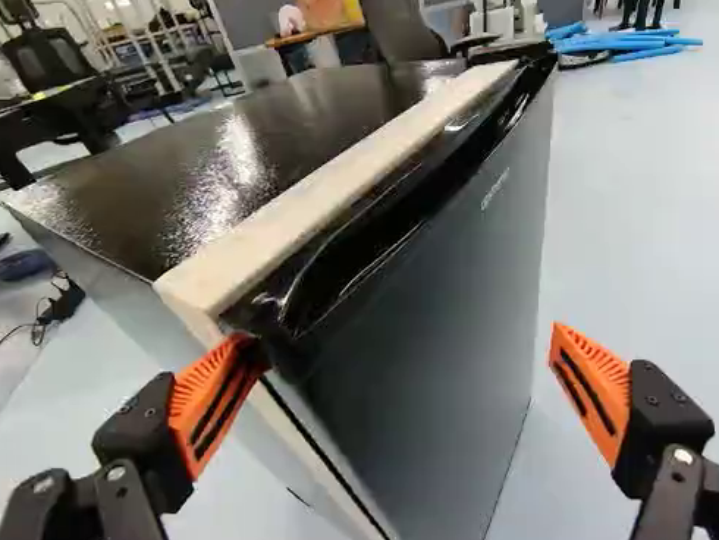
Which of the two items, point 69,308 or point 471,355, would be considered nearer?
point 471,355

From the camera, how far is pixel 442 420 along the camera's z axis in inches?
13.21

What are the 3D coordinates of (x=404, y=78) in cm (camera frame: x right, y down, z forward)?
(5.6, -23.6, 42.1)

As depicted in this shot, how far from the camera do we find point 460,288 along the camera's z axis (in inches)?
11.47

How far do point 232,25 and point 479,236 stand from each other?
316.6cm

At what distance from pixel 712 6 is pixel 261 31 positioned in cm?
587.3

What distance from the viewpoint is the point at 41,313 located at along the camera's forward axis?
1755mm

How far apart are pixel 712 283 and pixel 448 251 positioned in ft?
4.02

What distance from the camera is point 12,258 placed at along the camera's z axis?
2266 mm

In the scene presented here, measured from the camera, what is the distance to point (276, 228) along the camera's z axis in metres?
0.20

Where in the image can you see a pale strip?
(325,200)

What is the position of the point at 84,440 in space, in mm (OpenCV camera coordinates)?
(-778, 488, 1126)

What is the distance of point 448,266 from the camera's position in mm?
263

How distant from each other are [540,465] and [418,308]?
717 mm

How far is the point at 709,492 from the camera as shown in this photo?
8.9 cm

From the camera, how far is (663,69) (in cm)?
240.2

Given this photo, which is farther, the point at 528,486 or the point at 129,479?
the point at 528,486

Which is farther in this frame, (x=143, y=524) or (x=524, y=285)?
(x=524, y=285)
